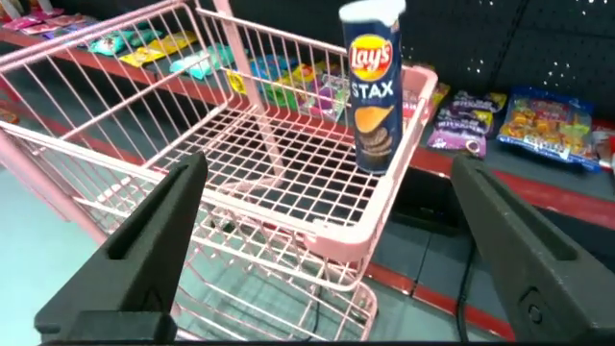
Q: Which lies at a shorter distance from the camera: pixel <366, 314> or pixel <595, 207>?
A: pixel <595, 207>
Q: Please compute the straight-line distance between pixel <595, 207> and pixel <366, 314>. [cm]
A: 54.5cm
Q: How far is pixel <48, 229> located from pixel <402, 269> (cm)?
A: 129.3cm
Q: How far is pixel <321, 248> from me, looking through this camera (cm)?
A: 24.4cm
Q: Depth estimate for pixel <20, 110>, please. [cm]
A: 167.6cm
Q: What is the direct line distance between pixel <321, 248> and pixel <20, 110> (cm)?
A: 216.4cm
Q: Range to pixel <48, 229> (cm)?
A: 118.2cm
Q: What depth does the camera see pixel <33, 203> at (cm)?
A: 126.4cm
